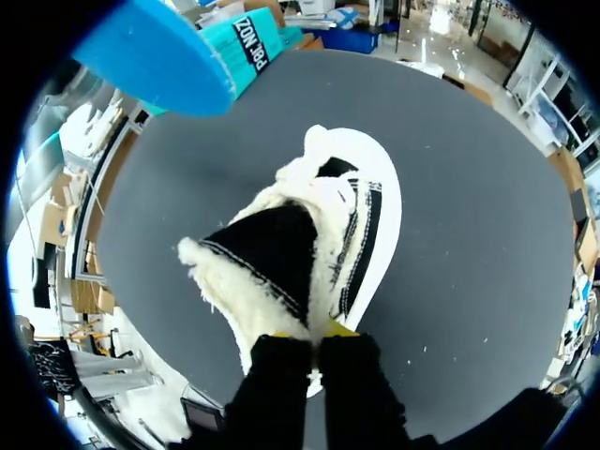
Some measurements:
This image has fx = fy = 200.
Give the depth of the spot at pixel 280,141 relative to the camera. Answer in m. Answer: Approx. 0.244 m
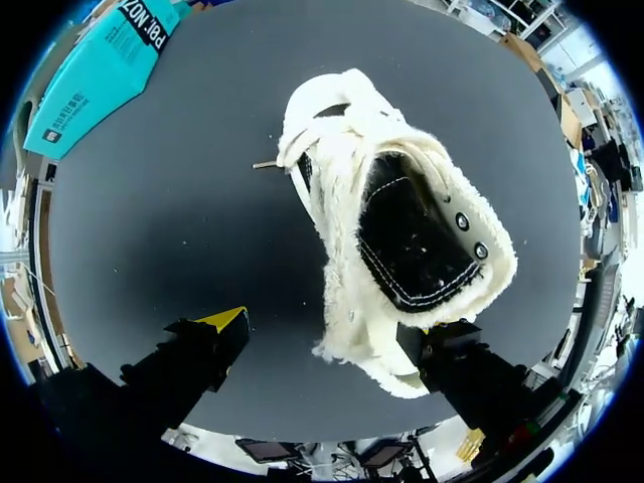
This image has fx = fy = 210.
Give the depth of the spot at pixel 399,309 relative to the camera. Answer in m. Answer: Approx. 0.075 m
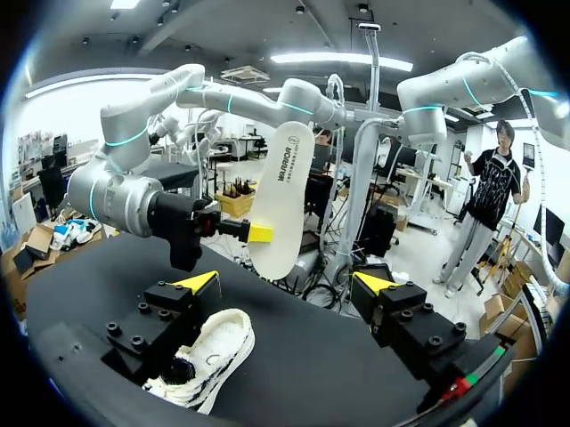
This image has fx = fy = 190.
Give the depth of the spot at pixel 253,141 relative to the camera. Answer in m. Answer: Approx. 6.526 m
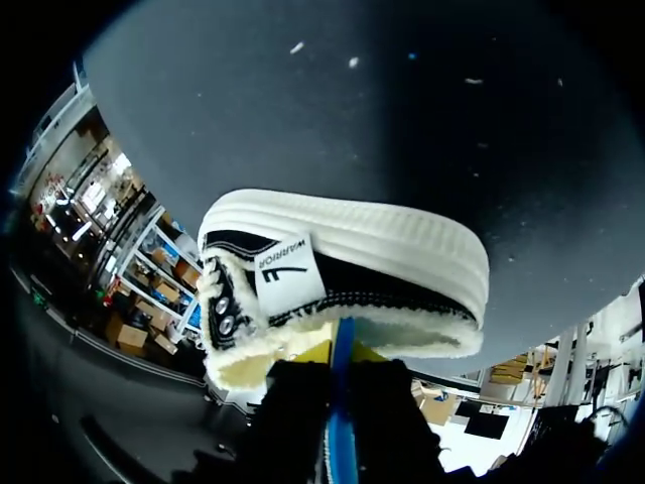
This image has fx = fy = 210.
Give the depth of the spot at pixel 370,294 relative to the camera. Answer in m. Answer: Approx. 0.087 m
